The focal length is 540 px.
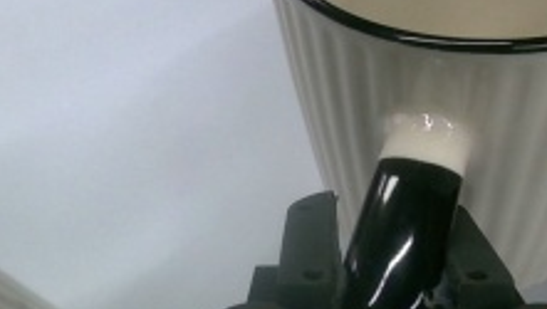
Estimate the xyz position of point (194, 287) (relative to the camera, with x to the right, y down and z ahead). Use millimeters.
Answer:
(-26, 45, 180)

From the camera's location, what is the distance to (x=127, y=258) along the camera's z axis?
0.622 feet

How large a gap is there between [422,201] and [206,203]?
12.7 centimetres

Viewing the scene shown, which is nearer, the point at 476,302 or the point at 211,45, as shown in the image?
the point at 476,302

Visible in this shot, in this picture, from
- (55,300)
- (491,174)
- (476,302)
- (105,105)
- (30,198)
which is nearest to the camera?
(476,302)

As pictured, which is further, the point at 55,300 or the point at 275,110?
the point at 275,110

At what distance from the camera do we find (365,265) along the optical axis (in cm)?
8.0

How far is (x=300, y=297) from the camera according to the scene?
0.249 ft

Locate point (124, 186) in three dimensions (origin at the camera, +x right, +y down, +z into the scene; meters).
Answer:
(-0.055, 0.013, 0.206)

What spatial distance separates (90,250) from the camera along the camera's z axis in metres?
0.193

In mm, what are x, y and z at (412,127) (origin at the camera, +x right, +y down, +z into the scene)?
(22, -4, 85)

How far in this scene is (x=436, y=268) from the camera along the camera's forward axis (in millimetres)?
78

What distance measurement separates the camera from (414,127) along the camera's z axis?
8.5 cm

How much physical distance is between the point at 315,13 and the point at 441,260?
1.63 inches

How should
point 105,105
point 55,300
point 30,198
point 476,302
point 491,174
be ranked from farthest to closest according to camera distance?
point 105,105 → point 30,198 → point 55,300 → point 491,174 → point 476,302

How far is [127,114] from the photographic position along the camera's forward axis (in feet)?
0.738

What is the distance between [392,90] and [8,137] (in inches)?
7.40

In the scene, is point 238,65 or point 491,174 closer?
point 491,174

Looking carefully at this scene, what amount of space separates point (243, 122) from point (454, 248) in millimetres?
144

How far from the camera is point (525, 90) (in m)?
0.075

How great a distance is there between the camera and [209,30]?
246mm

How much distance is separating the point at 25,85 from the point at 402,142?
0.200 m
